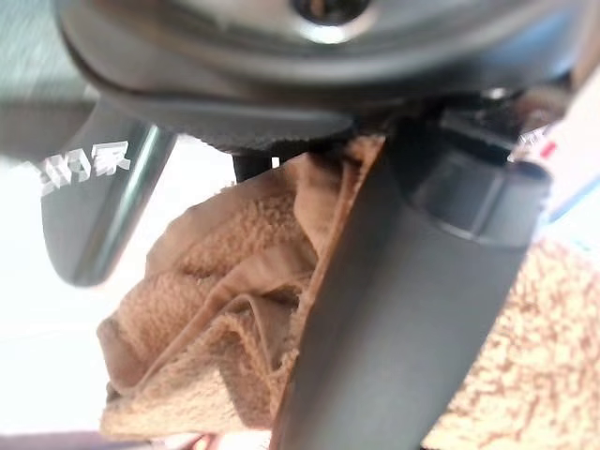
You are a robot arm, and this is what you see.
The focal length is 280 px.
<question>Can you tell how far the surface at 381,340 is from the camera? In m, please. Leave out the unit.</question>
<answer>0.063</answer>
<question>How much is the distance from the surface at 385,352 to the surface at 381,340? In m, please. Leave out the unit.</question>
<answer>0.003</answer>
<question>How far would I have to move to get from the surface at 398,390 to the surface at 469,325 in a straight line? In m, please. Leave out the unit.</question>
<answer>0.021</answer>
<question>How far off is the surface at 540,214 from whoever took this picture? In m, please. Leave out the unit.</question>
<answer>0.058</answer>
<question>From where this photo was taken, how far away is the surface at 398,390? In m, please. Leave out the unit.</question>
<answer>0.064</answer>
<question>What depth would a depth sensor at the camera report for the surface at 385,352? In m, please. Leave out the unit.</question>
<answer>0.063</answer>
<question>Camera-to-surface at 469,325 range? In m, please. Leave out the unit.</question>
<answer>0.061</answer>
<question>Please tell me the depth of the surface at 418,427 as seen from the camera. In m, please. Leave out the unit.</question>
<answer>0.066</answer>
